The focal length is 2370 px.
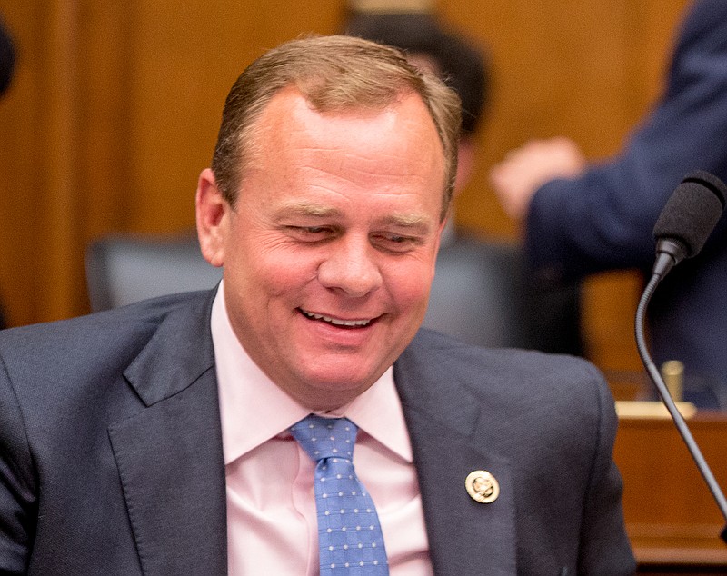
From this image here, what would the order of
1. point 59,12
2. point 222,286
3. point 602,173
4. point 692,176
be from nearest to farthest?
point 692,176
point 222,286
point 602,173
point 59,12

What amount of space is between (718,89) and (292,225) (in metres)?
2.01

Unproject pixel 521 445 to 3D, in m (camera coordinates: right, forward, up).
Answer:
(0.24, 3.59, -0.24)

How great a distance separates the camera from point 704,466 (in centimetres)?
281

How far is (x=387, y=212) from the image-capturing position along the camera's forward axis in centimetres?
314

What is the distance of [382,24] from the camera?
671 centimetres

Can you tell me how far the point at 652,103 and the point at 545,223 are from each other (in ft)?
7.48

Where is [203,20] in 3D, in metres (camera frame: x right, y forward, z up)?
(-0.52, 7.63, 0.86)

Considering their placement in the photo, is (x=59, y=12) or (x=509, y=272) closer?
(x=509, y=272)

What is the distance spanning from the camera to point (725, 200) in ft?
9.93

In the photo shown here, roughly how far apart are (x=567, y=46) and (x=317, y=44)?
14.8ft

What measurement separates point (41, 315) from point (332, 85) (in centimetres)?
459

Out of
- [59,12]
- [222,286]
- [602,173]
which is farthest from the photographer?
[59,12]

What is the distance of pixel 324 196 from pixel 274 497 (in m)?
0.47

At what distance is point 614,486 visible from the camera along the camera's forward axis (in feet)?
12.3

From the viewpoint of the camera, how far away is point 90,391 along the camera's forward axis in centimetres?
321

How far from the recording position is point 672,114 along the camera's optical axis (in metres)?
5.10

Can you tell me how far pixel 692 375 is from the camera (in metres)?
5.05

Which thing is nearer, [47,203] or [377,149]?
[377,149]

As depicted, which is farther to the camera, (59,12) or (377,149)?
(59,12)

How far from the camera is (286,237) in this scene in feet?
10.4

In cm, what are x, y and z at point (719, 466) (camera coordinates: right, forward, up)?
(64, 427, -32)

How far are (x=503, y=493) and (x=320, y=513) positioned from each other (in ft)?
1.25
